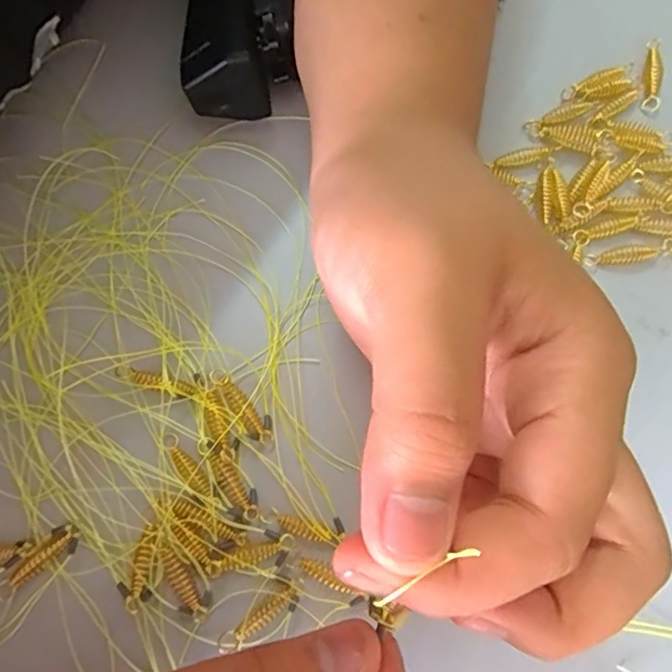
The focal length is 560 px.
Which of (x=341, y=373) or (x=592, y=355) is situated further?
(x=341, y=373)

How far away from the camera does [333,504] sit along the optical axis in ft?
0.64

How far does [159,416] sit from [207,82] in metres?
0.12

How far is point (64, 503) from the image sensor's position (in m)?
0.20

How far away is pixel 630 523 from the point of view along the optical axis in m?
0.12

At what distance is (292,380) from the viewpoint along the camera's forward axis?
0.21m

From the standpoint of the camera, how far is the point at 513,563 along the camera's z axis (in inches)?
4.02

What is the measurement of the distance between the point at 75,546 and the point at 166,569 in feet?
0.11

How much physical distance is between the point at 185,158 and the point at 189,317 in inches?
2.67

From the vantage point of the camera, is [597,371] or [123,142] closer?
[597,371]

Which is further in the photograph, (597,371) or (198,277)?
(198,277)

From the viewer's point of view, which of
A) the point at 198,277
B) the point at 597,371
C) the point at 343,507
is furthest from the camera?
the point at 198,277

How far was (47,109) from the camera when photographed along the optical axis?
23.0 centimetres

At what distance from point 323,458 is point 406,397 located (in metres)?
0.11

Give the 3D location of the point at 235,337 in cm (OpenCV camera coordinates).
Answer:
(-3.8, 0.1, 21.1)

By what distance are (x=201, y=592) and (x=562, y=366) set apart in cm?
14.1

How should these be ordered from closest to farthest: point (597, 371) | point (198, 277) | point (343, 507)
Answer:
point (597, 371)
point (343, 507)
point (198, 277)

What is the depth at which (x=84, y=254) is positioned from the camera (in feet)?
0.71

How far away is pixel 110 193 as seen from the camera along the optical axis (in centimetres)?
22.2

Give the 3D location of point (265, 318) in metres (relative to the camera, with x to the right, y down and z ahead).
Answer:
(-0.027, -0.007, 0.213)

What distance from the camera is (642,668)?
0.18 m

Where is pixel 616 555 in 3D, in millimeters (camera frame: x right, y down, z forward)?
(61, 48, 122)
